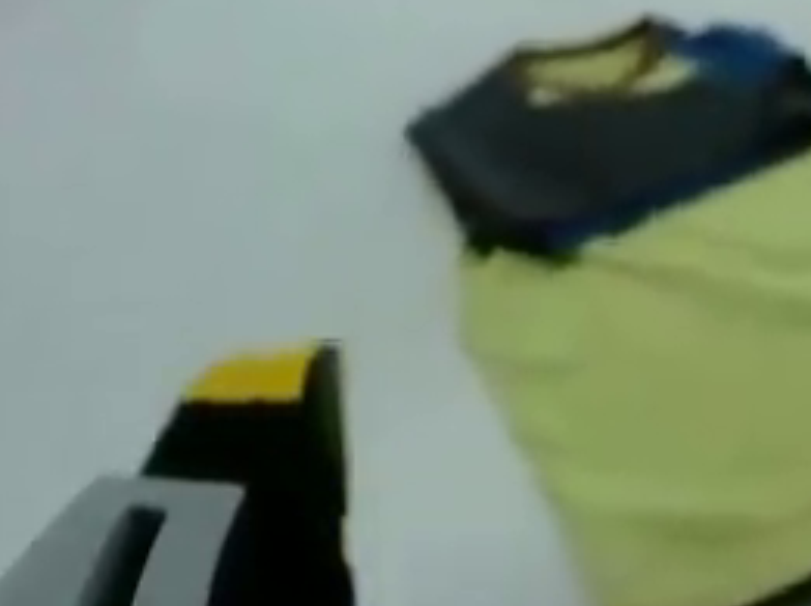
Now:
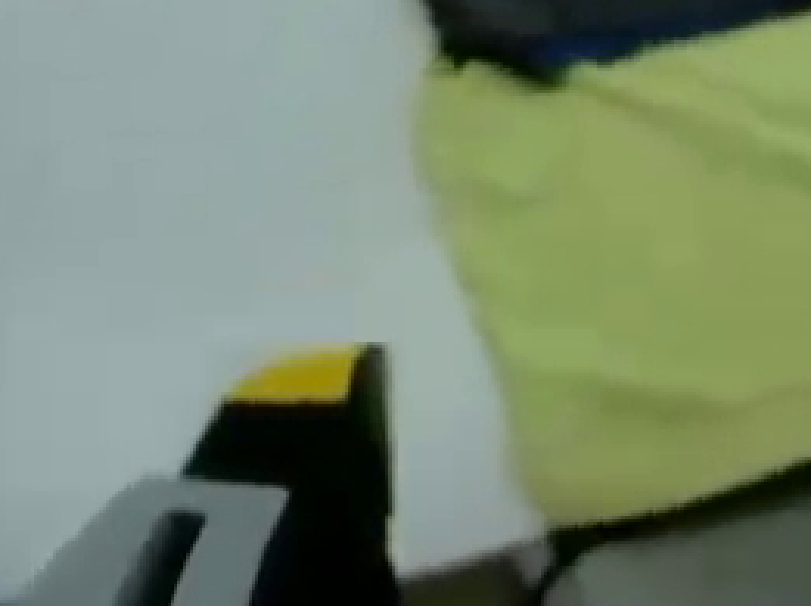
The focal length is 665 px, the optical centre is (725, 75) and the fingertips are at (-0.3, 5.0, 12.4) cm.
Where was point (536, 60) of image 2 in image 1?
[551, 242]
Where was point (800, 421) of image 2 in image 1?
out of view
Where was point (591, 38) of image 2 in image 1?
[600, 215]
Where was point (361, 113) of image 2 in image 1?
[403, 303]
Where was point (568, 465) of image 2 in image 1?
[634, 589]
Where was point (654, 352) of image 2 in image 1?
[694, 486]
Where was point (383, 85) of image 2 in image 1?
[414, 275]
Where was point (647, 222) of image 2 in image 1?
[671, 376]
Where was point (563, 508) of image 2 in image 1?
out of view
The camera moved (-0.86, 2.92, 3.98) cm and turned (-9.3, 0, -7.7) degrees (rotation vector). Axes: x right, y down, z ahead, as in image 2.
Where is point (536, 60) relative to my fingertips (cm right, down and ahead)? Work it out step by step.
Match in image 1: (551, 242)
Lens distortion: too large to triangulate
Depth ~ 33.6 cm
Right of the camera ~ -9.9 cm
Down from the camera ~ -0.8 cm
Offset = (right, down, depth) - fingertips = (-9.9, -0.8, 33.6) - (-0.3, 5.0, 12.4) = (-9.6, -5.8, 21.2) cm
Would closing now pinch that exact spot? no
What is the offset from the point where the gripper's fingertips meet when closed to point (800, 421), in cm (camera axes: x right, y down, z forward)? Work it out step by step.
Match in image 1: out of view, so can't triangulate
Depth ~ 22.7 cm
Right of the camera ~ 2.8 cm
Down from the camera ~ 13.2 cm
Offset = (right, down, depth) - fingertips = (2.8, 13.2, 22.7) - (-0.3, 5.0, 12.4) = (3.1, 8.2, 10.3) cm
Would closing now pinch that exact spot? no
